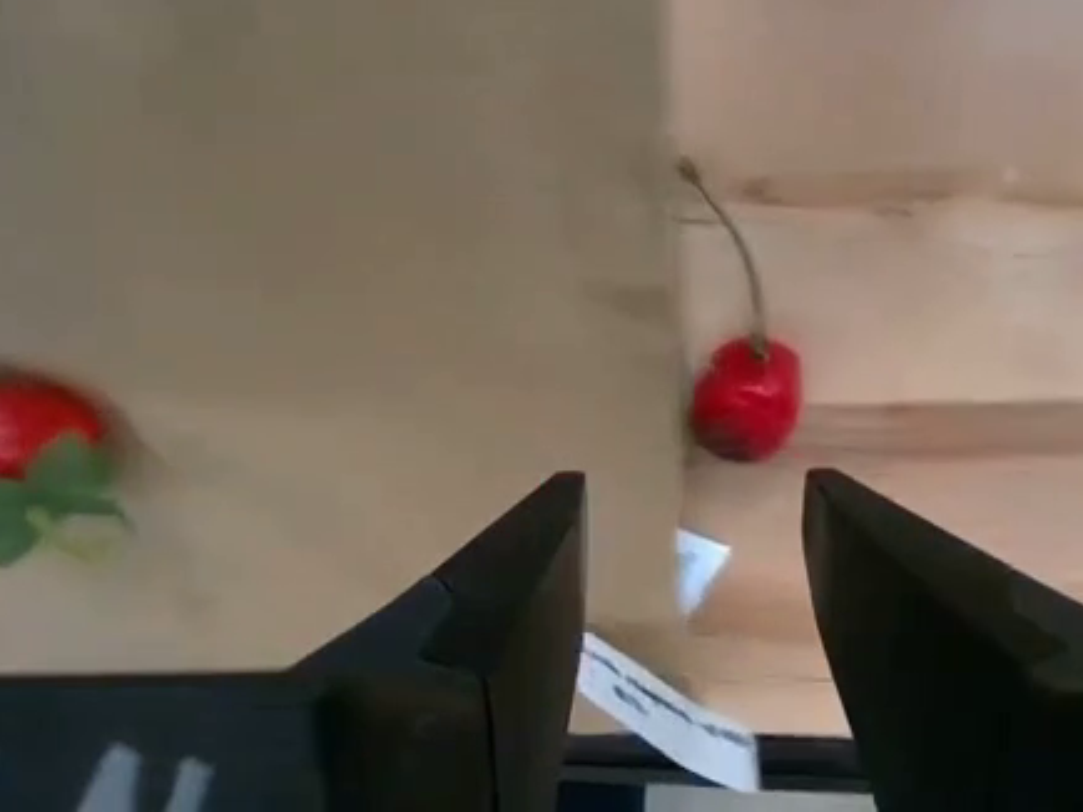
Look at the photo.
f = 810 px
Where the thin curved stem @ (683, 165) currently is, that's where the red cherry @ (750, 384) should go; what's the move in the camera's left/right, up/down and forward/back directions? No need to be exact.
left 1 cm; up 4 cm; back 0 cm
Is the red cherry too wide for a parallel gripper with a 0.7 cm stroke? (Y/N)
Y
